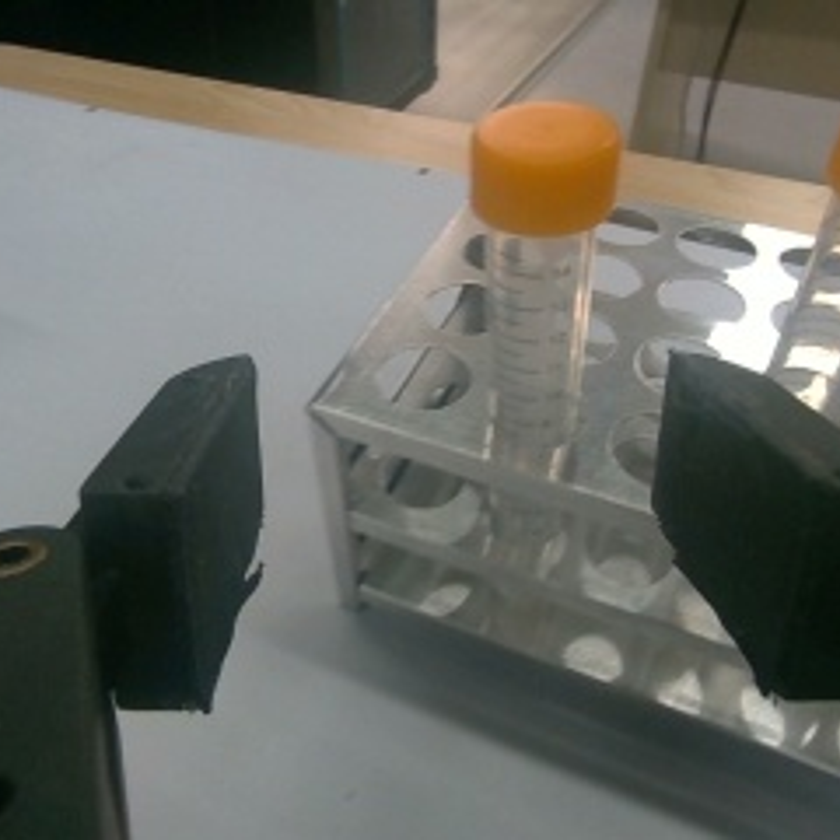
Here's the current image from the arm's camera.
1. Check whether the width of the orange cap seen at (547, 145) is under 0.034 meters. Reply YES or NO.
YES
